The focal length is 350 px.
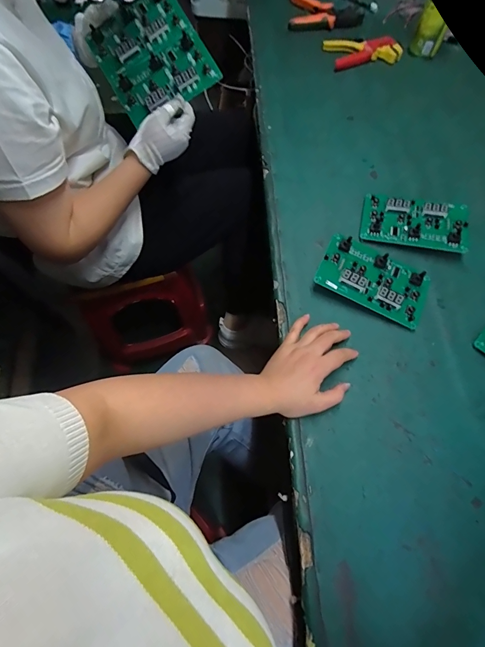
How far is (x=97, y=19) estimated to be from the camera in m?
0.581

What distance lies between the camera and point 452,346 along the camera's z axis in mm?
507

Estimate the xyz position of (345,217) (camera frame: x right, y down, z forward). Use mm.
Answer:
(179, -185, 604)

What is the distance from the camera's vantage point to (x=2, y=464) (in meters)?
0.219

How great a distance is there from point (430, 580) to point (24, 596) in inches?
16.40

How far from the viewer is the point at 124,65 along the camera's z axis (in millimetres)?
582

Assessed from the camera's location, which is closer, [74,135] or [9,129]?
[9,129]

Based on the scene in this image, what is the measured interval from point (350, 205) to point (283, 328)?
0.902 feet

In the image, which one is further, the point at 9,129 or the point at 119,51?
the point at 119,51

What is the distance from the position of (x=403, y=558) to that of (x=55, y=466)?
38.9 centimetres

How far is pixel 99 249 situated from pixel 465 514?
2.270ft

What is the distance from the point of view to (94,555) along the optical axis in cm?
20.8

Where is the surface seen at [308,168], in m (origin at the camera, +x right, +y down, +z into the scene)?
(0.123, -0.289, 0.646)

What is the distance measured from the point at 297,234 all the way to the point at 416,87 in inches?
18.56

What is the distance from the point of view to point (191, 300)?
1.083 metres

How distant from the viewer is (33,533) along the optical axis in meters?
0.196

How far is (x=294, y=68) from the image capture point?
0.777 m

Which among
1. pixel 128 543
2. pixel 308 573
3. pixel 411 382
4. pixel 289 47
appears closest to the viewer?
pixel 128 543

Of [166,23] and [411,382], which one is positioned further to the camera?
[166,23]

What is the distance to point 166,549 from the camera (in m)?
0.246

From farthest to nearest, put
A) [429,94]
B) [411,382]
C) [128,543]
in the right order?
[429,94]
[411,382]
[128,543]

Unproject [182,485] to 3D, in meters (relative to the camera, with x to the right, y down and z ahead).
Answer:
(-0.099, 0.267, 0.573)

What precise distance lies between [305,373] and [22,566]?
32.9 centimetres
